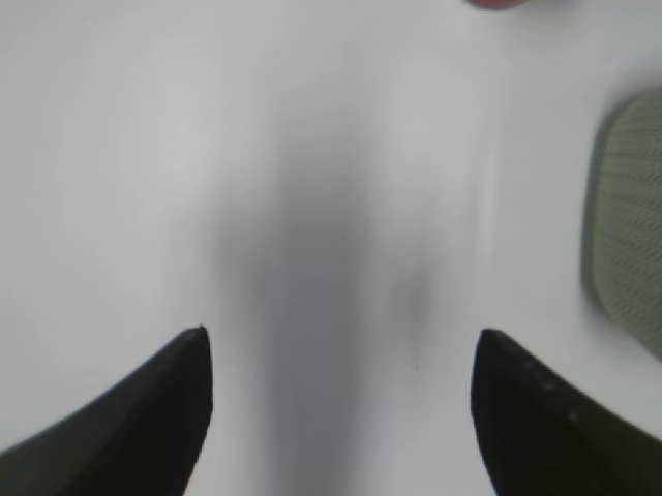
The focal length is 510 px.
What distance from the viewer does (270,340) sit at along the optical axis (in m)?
0.270

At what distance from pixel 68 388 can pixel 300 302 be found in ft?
0.423

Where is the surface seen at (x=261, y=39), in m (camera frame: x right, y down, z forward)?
(-0.035, -0.092, 0.242)

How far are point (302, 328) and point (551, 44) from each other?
0.623 feet

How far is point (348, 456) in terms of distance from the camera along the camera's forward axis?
0.936 ft

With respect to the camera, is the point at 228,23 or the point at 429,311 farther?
the point at 429,311

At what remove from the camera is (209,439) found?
278 millimetres

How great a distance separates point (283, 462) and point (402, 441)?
67mm

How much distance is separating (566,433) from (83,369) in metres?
0.255

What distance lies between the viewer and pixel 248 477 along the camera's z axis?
0.284 m

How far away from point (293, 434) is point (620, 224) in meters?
0.197

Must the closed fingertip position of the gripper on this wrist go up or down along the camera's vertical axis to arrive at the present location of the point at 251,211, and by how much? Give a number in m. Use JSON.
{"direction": "up", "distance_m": 0.044}

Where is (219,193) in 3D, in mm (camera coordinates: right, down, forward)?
(-57, -20, 254)

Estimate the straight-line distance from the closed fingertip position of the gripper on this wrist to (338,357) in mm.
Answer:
158

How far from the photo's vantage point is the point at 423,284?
269 millimetres

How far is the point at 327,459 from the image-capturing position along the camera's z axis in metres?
0.285

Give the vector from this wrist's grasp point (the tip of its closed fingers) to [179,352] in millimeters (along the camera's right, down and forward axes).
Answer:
(-33, -9, -18)

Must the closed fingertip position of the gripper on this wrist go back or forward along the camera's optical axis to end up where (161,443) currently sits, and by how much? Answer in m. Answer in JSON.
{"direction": "back", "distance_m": 0.030}

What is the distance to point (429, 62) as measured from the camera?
249 millimetres

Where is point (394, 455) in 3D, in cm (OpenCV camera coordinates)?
(3.4, 12.5, 28.7)

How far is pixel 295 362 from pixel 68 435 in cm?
20.3

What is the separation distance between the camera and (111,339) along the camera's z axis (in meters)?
0.265

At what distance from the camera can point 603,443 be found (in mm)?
74

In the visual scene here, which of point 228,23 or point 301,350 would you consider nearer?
point 228,23
